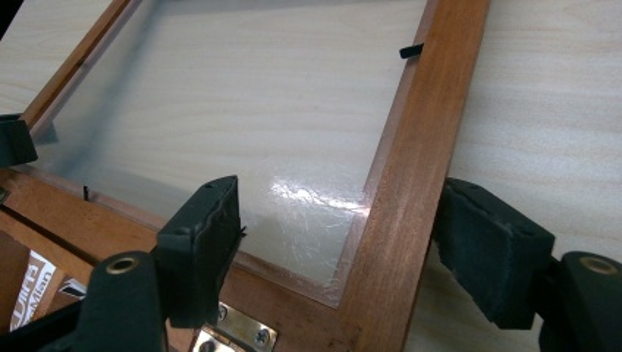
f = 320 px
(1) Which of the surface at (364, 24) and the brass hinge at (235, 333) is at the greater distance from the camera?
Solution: The surface at (364, 24).
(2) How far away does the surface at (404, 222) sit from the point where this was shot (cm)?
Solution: Approximately 7.8cm.
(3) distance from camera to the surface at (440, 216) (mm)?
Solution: Approximately 86mm.
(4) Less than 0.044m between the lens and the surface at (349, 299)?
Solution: Nope.
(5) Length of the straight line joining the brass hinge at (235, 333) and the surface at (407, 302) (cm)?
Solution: Approximately 4.9cm.
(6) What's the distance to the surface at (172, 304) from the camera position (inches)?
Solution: Approximately 2.6in.
